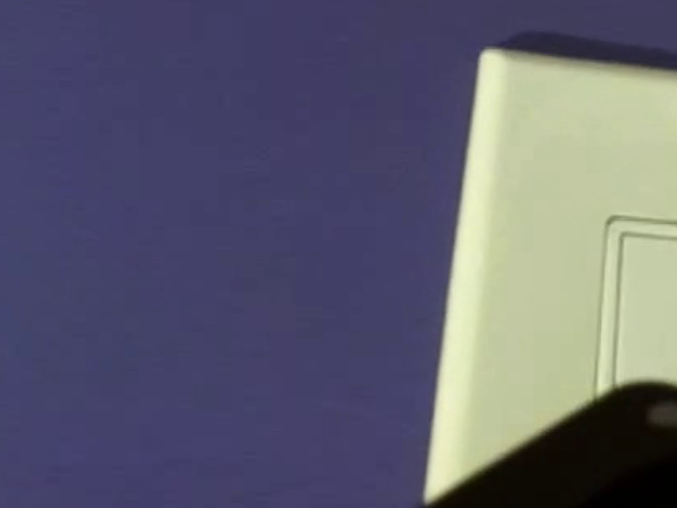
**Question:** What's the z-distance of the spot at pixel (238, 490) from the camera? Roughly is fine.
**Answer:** About 7 in

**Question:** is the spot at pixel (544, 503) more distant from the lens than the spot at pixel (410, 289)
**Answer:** No

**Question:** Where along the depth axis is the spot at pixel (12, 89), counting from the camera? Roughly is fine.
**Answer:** About 8 in

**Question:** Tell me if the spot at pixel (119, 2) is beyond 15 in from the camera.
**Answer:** No

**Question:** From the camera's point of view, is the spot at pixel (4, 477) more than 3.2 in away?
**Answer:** Yes

